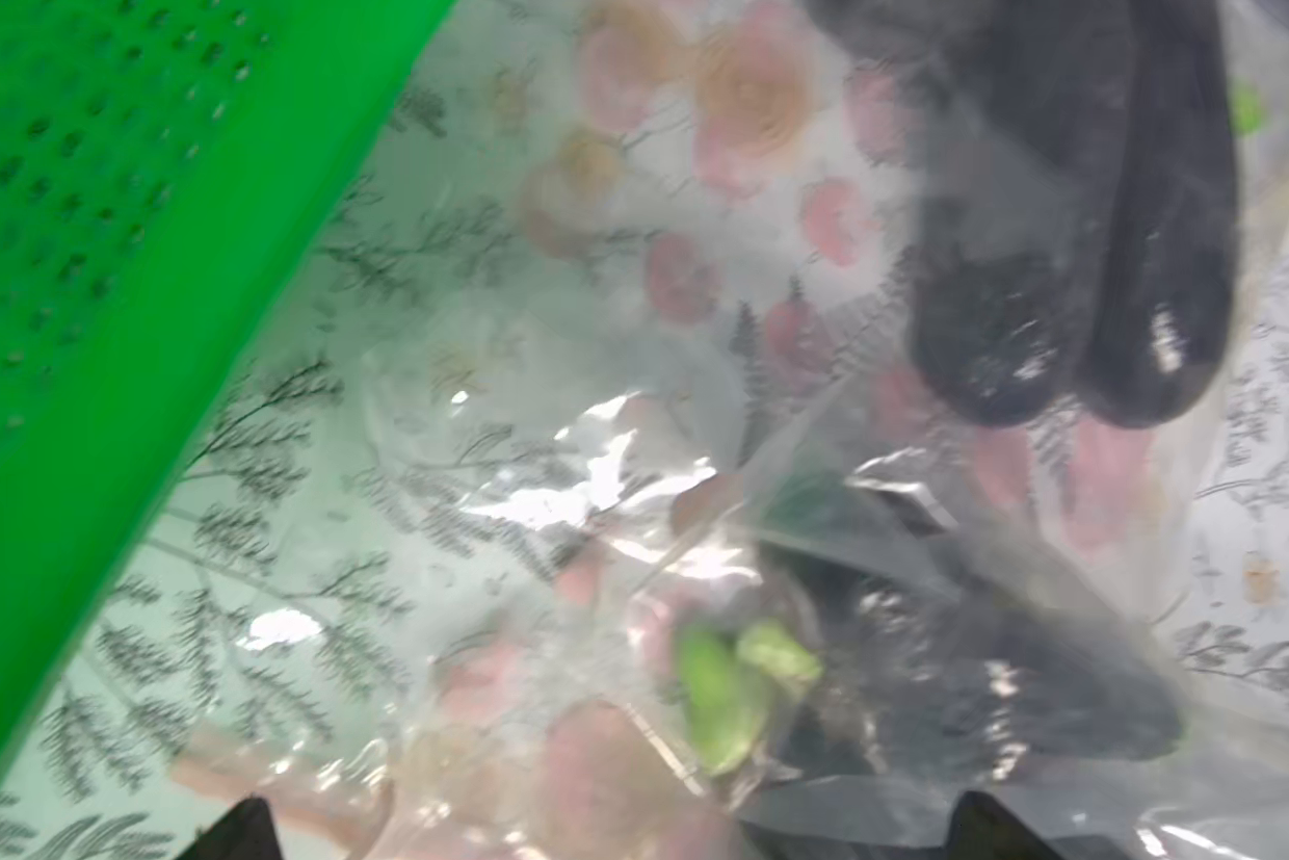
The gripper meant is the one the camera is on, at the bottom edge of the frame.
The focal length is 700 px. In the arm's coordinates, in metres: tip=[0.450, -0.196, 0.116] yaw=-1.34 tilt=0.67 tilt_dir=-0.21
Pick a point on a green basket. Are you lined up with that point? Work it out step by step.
Green basket: at (1, 61)
Spot straight below the gripper: (493, 682)
Gap right in the image ~ -0.114 m
Gap up in the image ~ 0.135 m
Image right, in the arm's axes = (cos(yaw), sin(yaw)) = (cos(-1.34), sin(-1.34)) = (0.229, -0.973)
Image up, in the arm's axes = (-sin(yaw), cos(yaw)) = (0.973, 0.229)
Move = gap right * image right + gap up * image up = -0.114 * (0.229, -0.973) + 0.135 * (0.973, 0.229) = (0.105, 0.142) m
Target = tip + move = (0.450, -0.196) + (0.105, 0.142) = (0.555, -0.054) m
Distance to move = sqrt(0.105**2 + 0.142**2) = 0.177 m
Lined up (within 0.02 m)? 0.177 >= 0.02, so no
